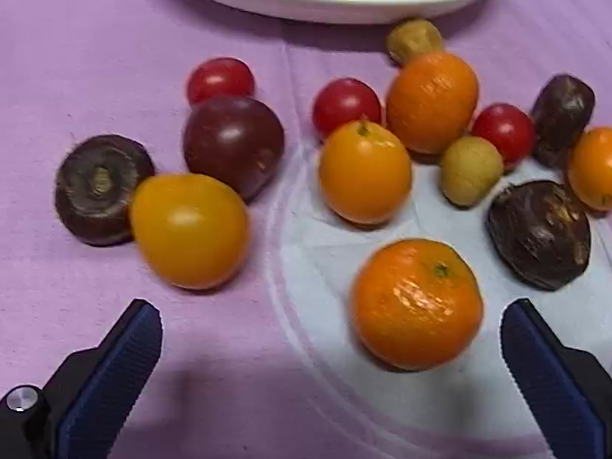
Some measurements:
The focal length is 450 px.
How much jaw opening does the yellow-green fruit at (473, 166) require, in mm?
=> 23 mm
